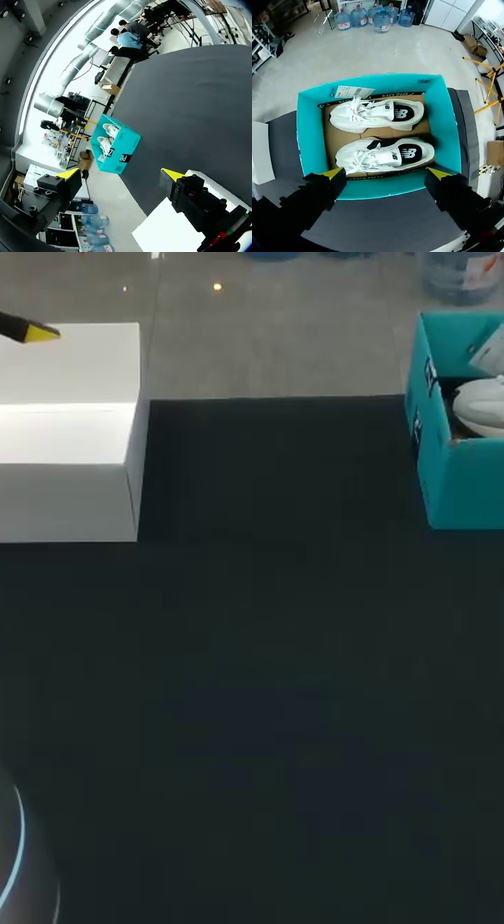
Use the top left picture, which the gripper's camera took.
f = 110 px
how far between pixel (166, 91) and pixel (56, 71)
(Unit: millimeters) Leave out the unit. 3312
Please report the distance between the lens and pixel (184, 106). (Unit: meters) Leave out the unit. 0.470
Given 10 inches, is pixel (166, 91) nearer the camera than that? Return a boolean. False
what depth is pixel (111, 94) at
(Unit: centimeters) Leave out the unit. 330.1
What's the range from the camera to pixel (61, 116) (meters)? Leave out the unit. 0.581
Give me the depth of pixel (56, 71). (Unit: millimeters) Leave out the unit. 2543
